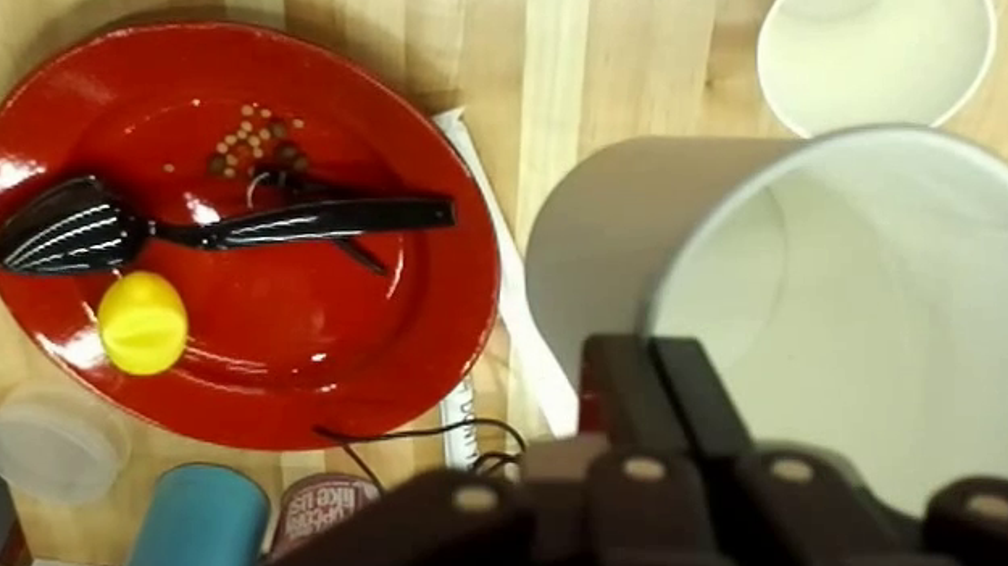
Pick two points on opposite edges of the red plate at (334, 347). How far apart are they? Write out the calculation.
Actual size ≈ 25.1 cm
Edges: (8, 98), (464, 372)
Size in the image = √((464 − 8)² + (372 − 98)²) = 532 px
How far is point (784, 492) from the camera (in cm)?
12.3
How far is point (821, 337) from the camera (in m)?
0.24
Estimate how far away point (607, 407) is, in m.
0.15
